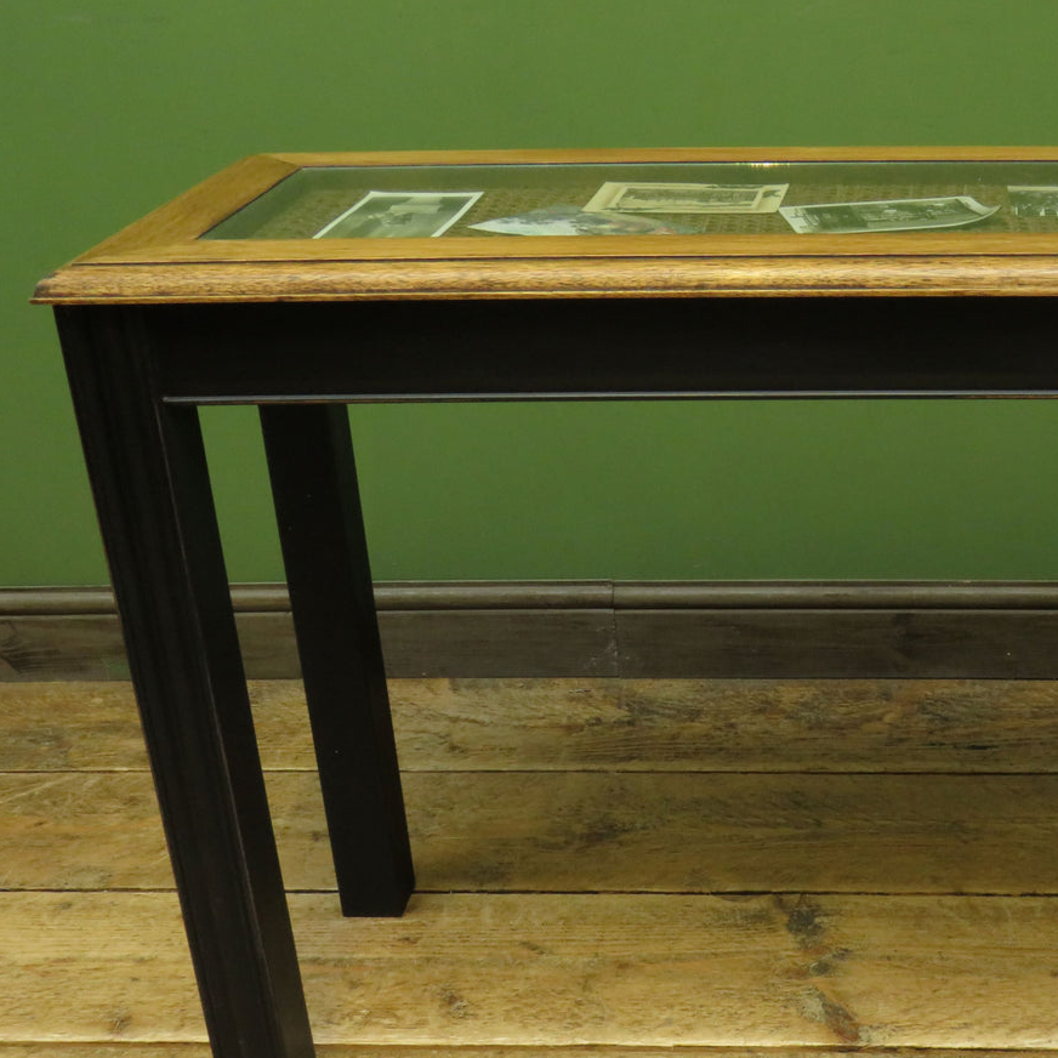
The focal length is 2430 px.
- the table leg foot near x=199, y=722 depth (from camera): 1.80 metres
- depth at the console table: 1.69 metres
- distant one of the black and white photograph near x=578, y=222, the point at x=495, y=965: The point at x=495, y=965
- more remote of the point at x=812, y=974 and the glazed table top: The point at x=812, y=974
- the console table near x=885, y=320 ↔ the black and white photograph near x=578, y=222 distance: 0.27 metres
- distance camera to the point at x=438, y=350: 1.70 metres
